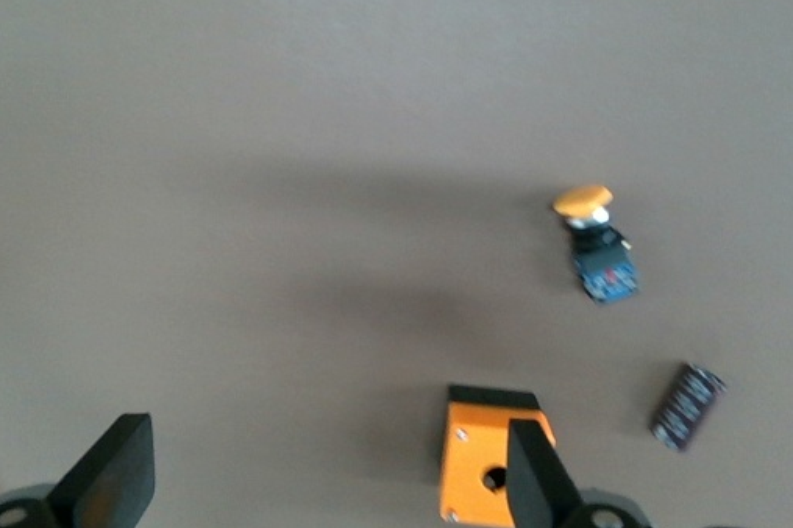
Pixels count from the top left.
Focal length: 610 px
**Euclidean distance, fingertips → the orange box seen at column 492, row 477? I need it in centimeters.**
31.5 centimeters

